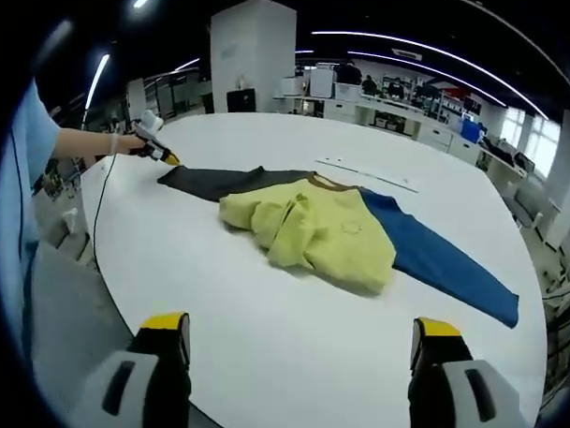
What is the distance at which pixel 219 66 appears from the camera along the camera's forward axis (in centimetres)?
230.9

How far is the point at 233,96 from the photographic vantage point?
233.4 cm

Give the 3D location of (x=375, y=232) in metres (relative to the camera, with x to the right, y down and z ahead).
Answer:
(0.153, 0.031, 0.309)

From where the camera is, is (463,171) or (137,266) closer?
(137,266)

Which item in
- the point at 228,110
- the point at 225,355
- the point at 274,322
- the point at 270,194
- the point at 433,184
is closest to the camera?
the point at 225,355

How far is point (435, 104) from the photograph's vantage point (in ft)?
12.052

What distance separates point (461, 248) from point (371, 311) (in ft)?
0.833

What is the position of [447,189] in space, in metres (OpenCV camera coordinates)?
(0.485, -0.083, 0.442)

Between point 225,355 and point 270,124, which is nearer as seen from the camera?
point 225,355

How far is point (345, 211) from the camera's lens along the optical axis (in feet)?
1.165

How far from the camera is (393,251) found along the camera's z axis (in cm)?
26.4

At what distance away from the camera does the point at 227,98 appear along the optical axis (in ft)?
7.798

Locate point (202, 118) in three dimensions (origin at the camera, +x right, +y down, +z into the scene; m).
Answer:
(-0.648, -0.749, 1.318)

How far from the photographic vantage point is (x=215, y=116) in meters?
1.294

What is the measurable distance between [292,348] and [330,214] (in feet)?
0.779

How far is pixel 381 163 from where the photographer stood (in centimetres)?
54.7

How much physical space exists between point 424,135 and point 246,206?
2.261m

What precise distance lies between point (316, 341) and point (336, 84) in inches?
98.31

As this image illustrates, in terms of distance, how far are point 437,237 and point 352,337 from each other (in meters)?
0.263

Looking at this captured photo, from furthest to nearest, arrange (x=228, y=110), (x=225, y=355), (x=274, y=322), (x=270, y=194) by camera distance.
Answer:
(x=228, y=110), (x=270, y=194), (x=274, y=322), (x=225, y=355)

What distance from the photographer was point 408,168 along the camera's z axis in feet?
1.744

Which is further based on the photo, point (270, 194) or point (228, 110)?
point (228, 110)

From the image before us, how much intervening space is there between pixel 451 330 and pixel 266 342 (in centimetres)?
18.3
